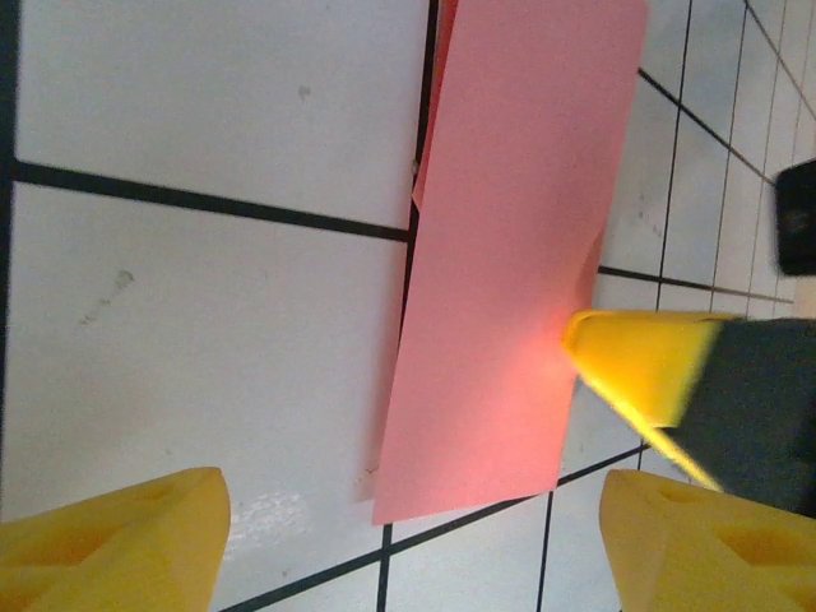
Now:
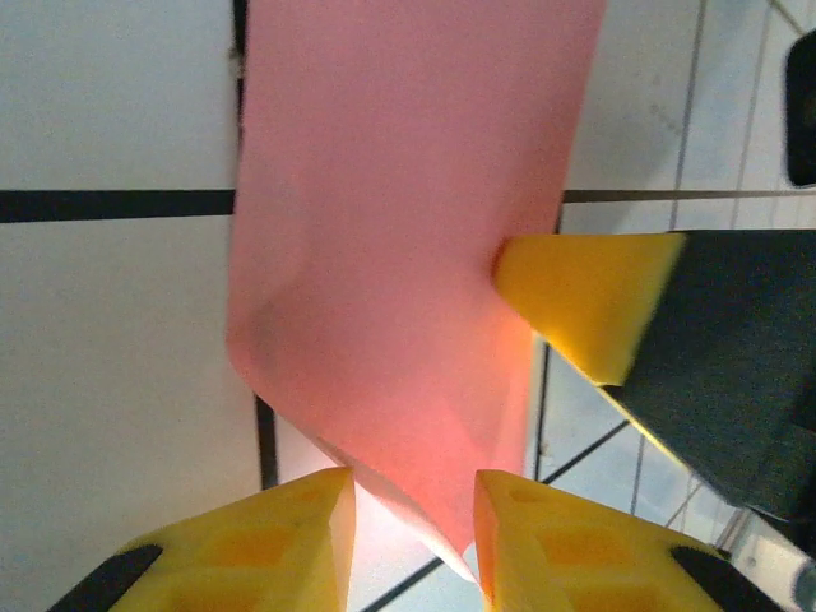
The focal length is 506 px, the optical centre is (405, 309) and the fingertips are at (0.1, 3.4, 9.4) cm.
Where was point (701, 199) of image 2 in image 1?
[681, 287]
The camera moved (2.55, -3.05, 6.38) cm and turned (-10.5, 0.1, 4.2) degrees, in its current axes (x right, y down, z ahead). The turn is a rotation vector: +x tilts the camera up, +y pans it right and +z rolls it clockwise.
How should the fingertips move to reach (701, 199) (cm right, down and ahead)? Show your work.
Same point in image 1: (681, 287)
Lens distortion: small
Corrected for the turn = (681, 287) rotated by (10.5, -0.1, -4.2) degrees = (682, 171)
Parallax in y = 171 − 199 = -28 px
Pixels from centre = 171 − 309 = -138 px
Depth = (focal length × move down − pixels from centre × move ahead) ÷ parallax = (506 × (-3.05) − (-138) × 6.38) ÷ (-28) = (-1543.3 − (-880.44)) ÷ (-28) = -662.86 ÷ (-28) = 23.7 cm
Right of the camera ≈ 14.1 cm
Down from the camera ≈ -5.2 cm
Offset = (right, down, depth) − fingertips = (14.1, -5.2, 23.7) − (0.1, 3.4, 9.4) = (14.0, -8.6, 14.3) cm
Between the fingers? no
